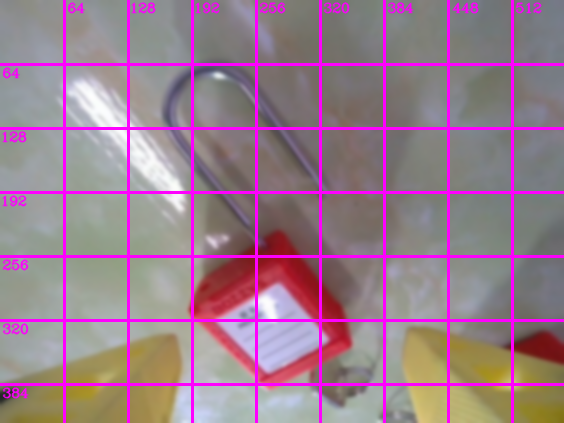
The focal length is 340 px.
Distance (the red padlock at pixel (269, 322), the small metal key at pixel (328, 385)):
5.8 centimetres
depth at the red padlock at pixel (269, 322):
11.7 centimetres
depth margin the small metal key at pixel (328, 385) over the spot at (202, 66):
4.9 centimetres
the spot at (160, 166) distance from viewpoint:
11.5 centimetres
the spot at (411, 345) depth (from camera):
8.7 centimetres
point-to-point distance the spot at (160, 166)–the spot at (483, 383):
10.5 centimetres
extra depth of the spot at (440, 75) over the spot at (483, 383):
4.2 centimetres
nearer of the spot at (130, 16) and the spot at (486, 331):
the spot at (130, 16)
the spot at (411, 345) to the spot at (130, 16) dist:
11.9 centimetres
